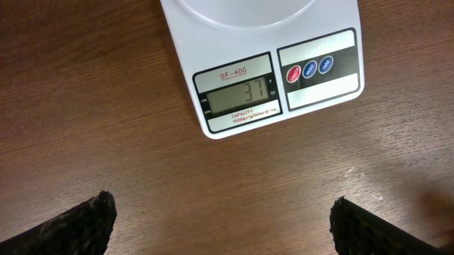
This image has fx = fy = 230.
Side offset from my fingertips to the grey display (cm)?
right by 1.9
is the white digital scale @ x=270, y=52 left of the jaws
(yes/no)
No
How far up or down in the gripper frame must the TCP shift to be aligned with the grey display (cm)?
up by 1.2
Does the TCP fall short of the white digital scale after 8.2 cm along its heading? (yes/no)
Yes
How far does the TCP still need to travel forward to reach the level of the grey display (cm)? Number only.
12.2
